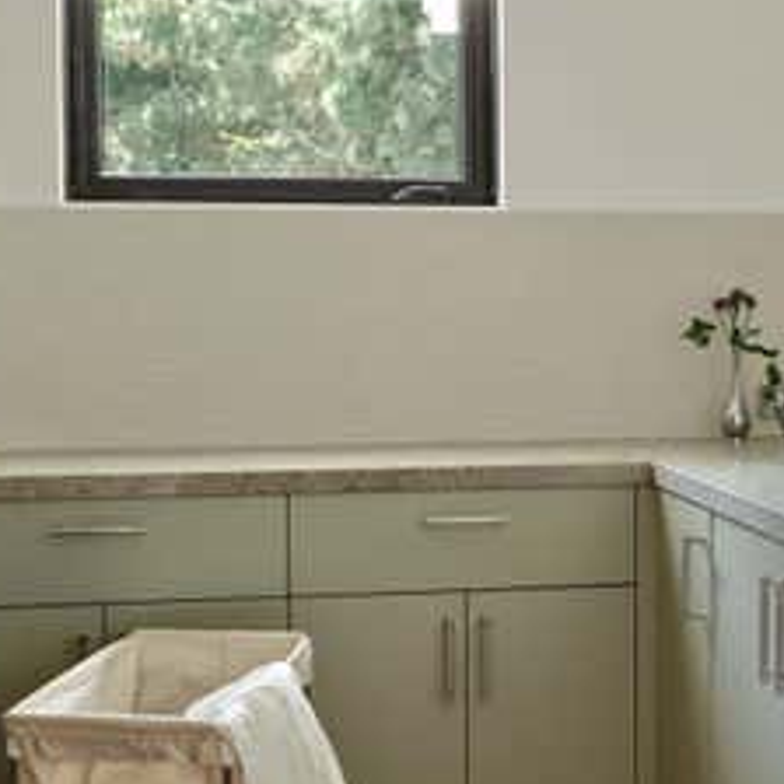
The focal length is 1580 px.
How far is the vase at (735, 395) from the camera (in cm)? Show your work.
Endpoints: (741, 353), (734, 441)
Real size ≈ 17.3 cm
Apparent size = sqrt((741 - 734)^2 + (441 - 353)^2) = 88 px
Distance = focal length * real size / apparent size = 1580 * 17.3 / 88 = 310.6 cm
